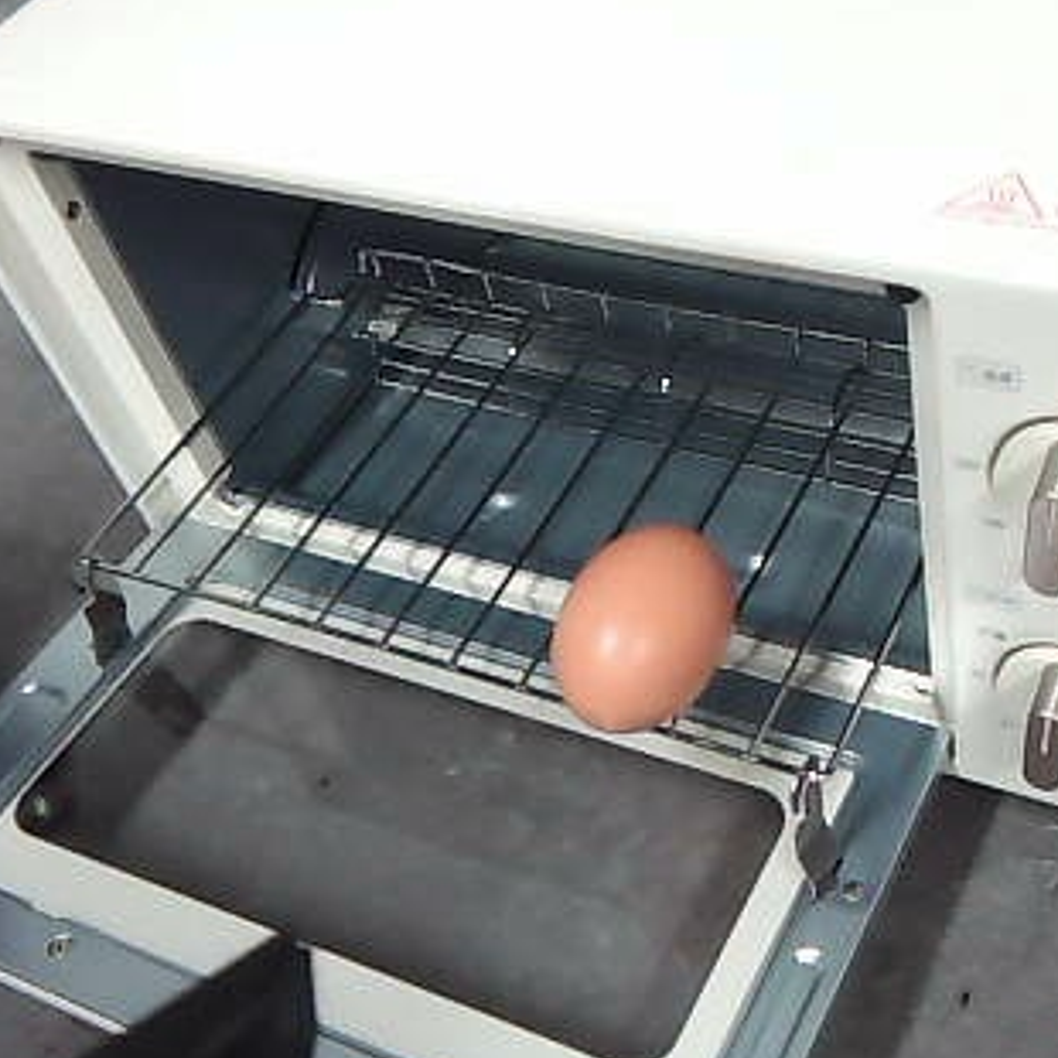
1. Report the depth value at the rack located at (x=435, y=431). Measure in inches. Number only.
23.0
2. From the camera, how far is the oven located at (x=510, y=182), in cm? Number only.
34.7
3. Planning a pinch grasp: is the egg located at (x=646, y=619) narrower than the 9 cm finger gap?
Yes
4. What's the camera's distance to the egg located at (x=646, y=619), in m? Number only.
0.403
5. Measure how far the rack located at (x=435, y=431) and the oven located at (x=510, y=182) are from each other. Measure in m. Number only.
0.245
